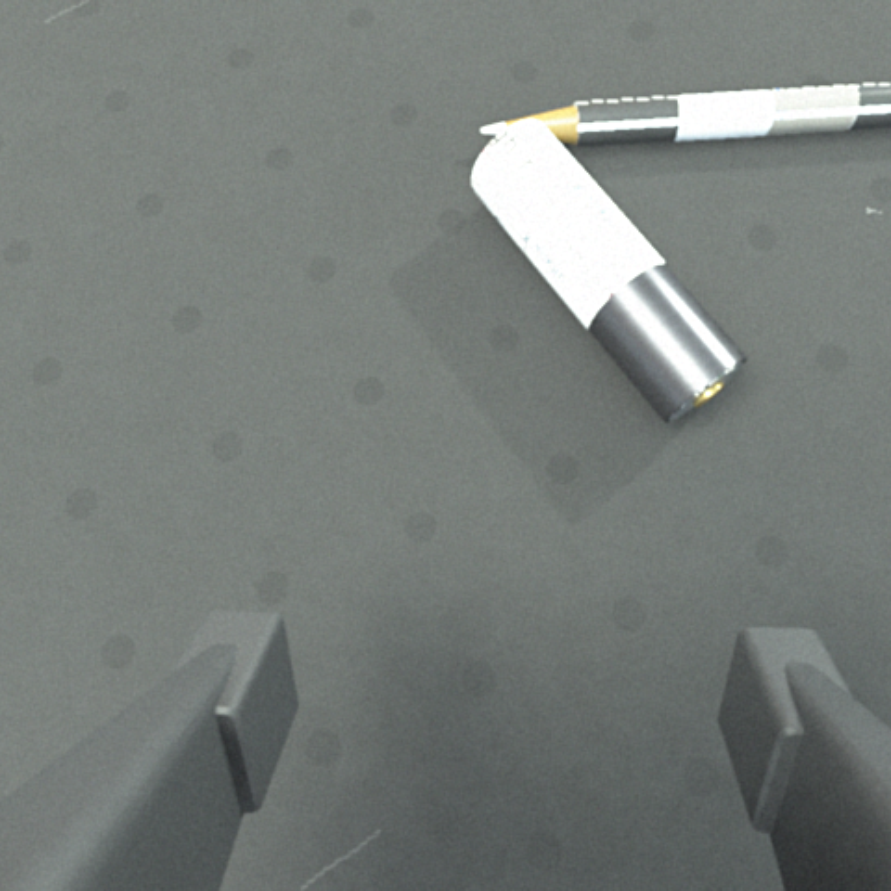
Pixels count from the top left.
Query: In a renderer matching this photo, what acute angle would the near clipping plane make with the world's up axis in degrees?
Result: 75 deg
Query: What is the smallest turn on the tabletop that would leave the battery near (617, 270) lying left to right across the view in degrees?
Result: 55 deg
